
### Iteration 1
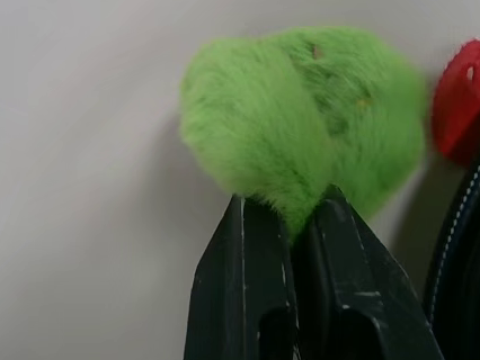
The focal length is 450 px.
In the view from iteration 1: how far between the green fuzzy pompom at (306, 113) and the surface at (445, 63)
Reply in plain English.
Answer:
The Euclidean distance from the green fuzzy pompom at (306, 113) to the surface at (445, 63) measures 5.6 cm.

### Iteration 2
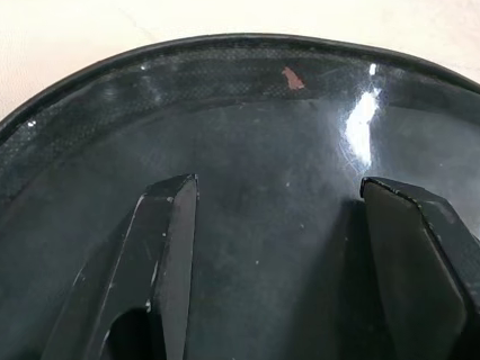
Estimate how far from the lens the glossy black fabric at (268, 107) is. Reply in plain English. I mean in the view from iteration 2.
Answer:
The glossy black fabric at (268, 107) sits 12.4 cm from the camera.
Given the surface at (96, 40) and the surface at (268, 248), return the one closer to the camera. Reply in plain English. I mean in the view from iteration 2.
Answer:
Between the surface at (268, 248) and the surface at (96, 40), the nearer to the camera turns out to be the surface at (268, 248).
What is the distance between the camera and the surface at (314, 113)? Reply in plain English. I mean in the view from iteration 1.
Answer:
Relative to the camera, the surface at (314, 113) sits at a depth of 8.5 cm.
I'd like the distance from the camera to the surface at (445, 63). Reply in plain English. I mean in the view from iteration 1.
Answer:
Looking through the camera, the surface at (445, 63) is about 11.6 cm away.
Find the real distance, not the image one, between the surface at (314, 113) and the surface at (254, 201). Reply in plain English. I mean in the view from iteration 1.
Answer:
The Euclidean distance from the surface at (314, 113) to the surface at (254, 201) measures 2.3 cm.
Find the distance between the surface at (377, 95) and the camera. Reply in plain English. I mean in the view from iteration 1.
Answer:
The depth of the surface at (377, 95) is 9.1 cm.
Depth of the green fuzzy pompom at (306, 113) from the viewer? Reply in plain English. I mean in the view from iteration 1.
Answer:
The green fuzzy pompom at (306, 113) appears at a camera distance of 8.3 cm.
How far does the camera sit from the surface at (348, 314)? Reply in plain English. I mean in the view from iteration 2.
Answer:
The surface at (348, 314) is at a depth of 9.8 cm.
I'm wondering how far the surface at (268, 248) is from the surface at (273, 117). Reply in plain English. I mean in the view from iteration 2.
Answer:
In the real scene, the surface at (273, 117) and the surface at (268, 248) are separated by 3.8 cm, point to point.
